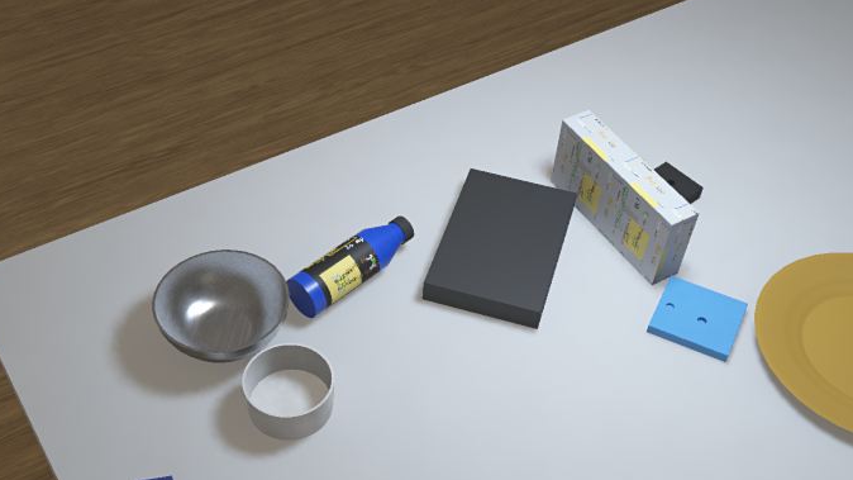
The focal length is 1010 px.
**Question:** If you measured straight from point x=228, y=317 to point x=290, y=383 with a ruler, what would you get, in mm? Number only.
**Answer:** 111

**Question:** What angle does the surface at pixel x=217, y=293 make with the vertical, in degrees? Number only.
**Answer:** 49

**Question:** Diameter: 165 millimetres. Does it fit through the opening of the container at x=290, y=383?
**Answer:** No.

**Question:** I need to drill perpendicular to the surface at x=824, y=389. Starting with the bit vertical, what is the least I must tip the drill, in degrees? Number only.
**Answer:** 16

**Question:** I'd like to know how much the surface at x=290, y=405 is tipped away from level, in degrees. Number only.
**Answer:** 0

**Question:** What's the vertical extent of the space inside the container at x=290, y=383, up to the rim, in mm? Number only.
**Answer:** 39

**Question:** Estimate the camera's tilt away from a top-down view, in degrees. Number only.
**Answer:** 44

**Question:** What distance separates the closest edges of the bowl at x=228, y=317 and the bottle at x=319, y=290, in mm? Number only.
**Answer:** 9

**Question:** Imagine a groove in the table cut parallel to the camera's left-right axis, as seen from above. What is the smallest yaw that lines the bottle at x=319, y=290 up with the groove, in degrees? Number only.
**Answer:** 46

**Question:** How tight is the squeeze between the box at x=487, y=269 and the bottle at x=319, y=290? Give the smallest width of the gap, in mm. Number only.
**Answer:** 32

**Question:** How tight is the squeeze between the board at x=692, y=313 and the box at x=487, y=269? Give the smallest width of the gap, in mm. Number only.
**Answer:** 112

